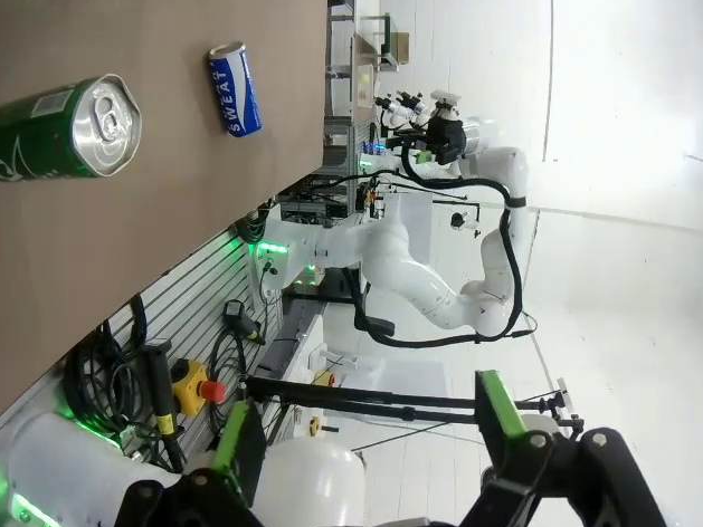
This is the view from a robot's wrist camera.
**Depth reading at the point at (245,438)?
A: 3cm B: 12cm C: 6cm**
B: 12cm

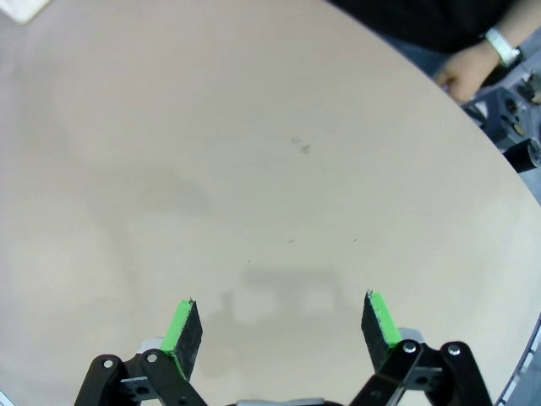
**Depth reading at the point at (116,246)?
A: 9cm B: 15cm C: 25cm**
C: 25cm

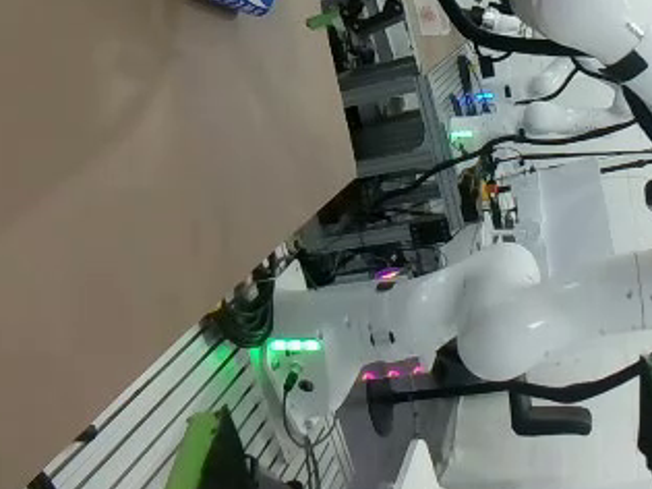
**Depth reading at the point at (504,432)?
A: 271cm B: 420cm**
B: 420cm

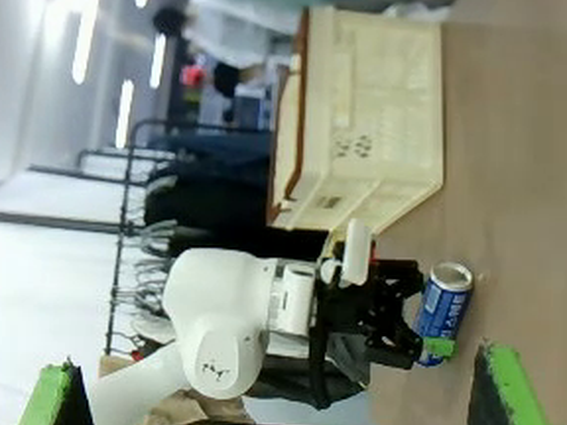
**Depth reading at the point at (136,244)?
A: 108cm B: 221cm C: 454cm D: 929cm**
B: 221cm

